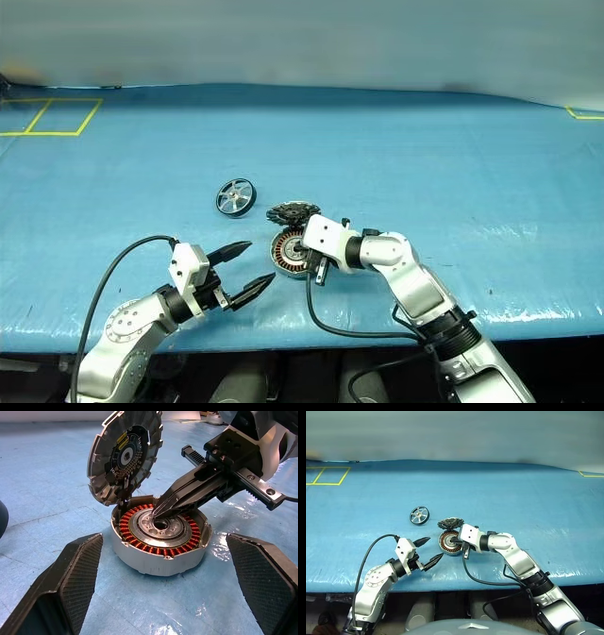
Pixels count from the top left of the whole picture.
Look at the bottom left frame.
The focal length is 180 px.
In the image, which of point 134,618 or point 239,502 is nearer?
point 134,618

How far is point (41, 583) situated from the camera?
2.41 inches

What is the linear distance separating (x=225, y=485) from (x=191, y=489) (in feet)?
0.107

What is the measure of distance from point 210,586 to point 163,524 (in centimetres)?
7.0

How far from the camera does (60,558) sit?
7.2 cm

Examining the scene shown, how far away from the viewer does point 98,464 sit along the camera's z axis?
0.427ft

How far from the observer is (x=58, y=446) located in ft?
1.304

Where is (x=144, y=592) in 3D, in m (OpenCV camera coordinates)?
(-0.004, 0.056, 0.150)

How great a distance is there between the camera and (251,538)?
8.8cm

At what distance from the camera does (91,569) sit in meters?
0.087

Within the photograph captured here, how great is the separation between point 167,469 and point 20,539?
277 mm

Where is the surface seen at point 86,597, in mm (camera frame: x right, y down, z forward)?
(-28, 33, 82)

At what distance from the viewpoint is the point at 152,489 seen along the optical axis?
11.36 inches

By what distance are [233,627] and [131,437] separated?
168 mm

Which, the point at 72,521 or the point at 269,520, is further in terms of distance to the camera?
the point at 269,520

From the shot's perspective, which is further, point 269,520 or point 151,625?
point 269,520

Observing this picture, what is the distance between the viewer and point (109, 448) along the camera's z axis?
131mm

